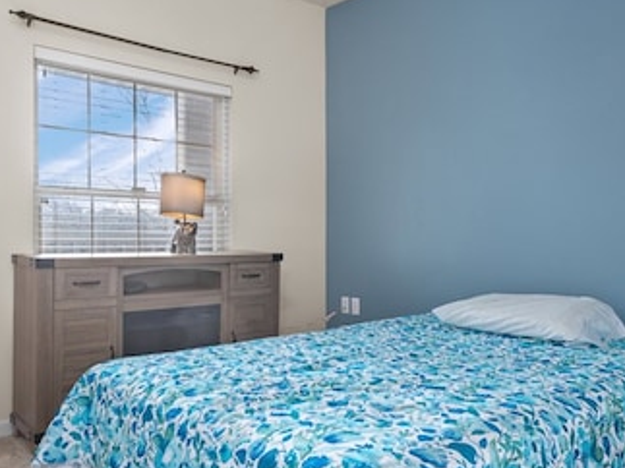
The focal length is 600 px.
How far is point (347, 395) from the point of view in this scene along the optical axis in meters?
1.65

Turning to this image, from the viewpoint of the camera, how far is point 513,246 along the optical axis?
3156 mm

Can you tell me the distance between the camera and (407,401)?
5.15 ft

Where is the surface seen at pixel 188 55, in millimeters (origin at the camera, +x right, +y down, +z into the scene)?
(-722, -1053, 3635)

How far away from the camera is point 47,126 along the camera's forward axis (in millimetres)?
3188

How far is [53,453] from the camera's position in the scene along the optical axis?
2049 mm

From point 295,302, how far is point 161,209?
4.15 ft

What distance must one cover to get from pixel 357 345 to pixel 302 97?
90.8 inches

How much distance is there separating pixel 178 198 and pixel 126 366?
53.3 inches

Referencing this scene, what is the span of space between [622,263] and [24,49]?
10.0ft

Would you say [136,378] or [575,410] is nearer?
[575,410]

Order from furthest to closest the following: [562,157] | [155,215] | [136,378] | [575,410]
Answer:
[155,215], [562,157], [136,378], [575,410]

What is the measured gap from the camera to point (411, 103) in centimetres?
371

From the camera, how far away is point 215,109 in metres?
3.84

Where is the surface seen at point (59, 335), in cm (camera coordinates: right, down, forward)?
(-112, 45, 273)

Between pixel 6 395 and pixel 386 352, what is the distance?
195 cm

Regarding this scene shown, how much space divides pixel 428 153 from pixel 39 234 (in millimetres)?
2189

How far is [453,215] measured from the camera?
3.46 m

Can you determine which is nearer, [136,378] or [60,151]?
[136,378]

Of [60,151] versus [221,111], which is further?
[221,111]

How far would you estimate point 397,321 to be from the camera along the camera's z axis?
2.95 meters

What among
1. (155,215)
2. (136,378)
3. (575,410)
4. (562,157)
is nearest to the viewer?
(575,410)

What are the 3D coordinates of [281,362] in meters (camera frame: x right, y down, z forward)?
(-0.10, 0.44, 2.05)
